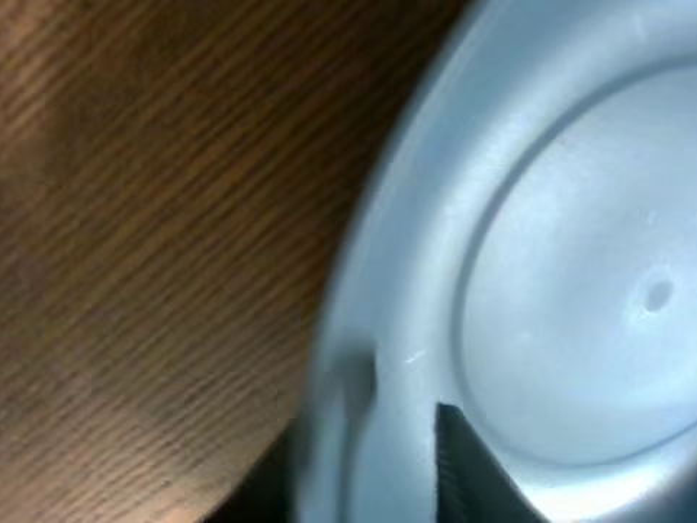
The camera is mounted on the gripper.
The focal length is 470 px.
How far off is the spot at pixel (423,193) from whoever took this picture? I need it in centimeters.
around 9.1 cm
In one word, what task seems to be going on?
Grasping
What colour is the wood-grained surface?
The wood-grained surface is brown.
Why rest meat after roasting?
To keep its juices in
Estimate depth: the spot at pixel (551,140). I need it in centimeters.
around 9.1 cm
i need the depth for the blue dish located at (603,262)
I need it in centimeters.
around 10.3 cm
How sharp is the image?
Blurry and low resolution
